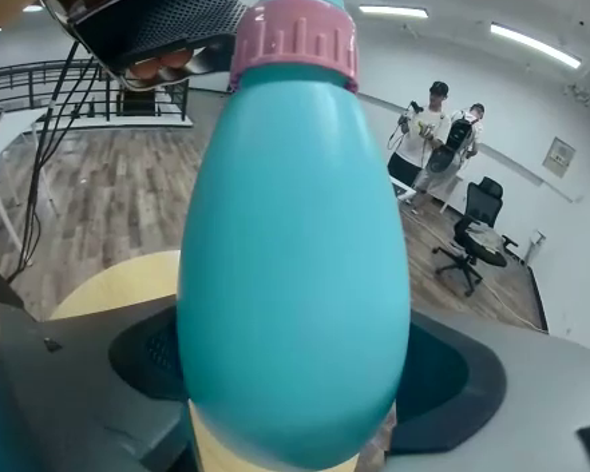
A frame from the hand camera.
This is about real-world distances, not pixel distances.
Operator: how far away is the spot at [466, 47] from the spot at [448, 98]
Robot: ~123.7cm
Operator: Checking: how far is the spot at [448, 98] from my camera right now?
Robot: ~302.4cm
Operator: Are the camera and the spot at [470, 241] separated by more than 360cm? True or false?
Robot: false
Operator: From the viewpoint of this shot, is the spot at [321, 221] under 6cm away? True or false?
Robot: false
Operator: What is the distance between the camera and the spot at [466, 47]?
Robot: ~224.3cm
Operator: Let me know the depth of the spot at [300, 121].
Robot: ~7.0cm
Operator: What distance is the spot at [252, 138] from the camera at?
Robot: ~7.2cm
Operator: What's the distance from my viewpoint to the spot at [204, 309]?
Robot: ~10.0cm
